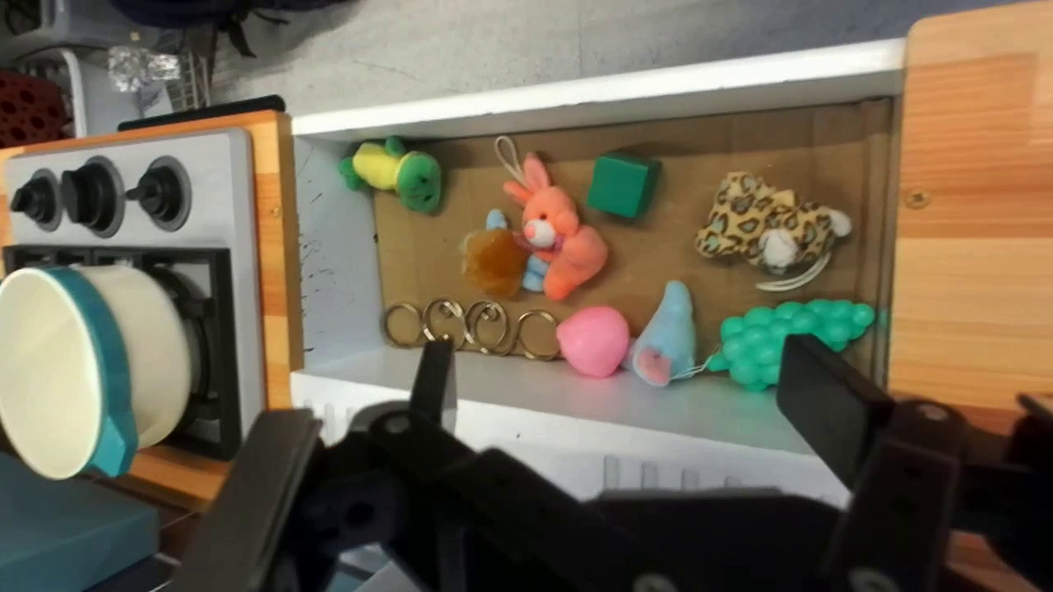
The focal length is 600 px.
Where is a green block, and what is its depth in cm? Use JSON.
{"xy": [622, 185], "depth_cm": 33.8}
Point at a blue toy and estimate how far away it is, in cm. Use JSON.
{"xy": [668, 329], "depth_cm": 34.5}
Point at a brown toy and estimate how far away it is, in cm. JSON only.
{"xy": [493, 262], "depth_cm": 38.8}
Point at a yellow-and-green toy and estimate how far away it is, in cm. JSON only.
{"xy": [402, 174], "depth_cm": 40.2}
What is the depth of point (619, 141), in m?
0.356
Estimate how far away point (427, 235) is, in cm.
44.3
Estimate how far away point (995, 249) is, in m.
0.206
